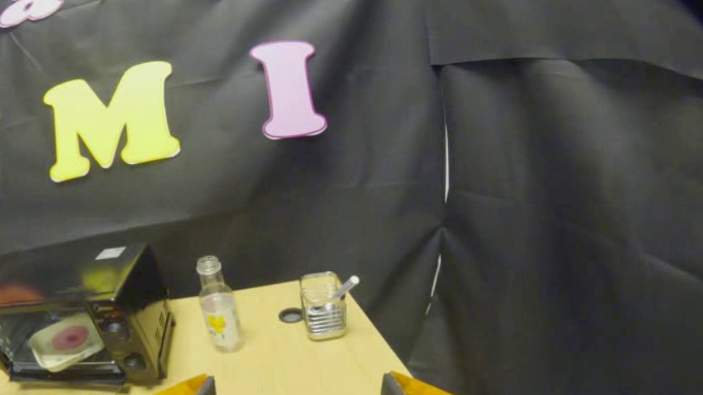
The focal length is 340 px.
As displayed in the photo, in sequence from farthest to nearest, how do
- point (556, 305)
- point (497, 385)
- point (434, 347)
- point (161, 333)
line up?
1. point (434, 347)
2. point (497, 385)
3. point (556, 305)
4. point (161, 333)

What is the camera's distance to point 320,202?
80.4cm

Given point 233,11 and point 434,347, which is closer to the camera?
point 233,11

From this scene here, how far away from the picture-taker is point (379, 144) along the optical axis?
83.3cm

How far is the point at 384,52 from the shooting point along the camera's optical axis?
78.8cm

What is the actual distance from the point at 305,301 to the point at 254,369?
16.6 centimetres

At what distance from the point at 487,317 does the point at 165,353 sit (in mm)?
773

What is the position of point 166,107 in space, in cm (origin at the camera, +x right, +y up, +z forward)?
(-39.6, 24.9, 63.7)

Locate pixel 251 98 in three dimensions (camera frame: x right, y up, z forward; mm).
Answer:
(-214, 264, 703)

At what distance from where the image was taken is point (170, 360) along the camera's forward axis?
0.438 m

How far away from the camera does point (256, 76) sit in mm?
699

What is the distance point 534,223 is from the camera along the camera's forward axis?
25.67 inches

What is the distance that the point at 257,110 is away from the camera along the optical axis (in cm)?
71.3

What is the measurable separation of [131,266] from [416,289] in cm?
80.2

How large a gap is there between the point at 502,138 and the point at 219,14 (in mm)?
727

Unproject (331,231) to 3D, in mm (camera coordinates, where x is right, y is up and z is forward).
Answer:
(-49, -97, 827)

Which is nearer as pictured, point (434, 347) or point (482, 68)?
point (482, 68)

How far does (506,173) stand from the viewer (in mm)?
711

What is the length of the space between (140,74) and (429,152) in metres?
0.755

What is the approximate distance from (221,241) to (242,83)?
43.0 cm

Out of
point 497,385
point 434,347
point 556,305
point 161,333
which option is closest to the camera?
point 161,333

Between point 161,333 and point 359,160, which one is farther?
point 359,160

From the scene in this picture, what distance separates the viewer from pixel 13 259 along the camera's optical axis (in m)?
0.442
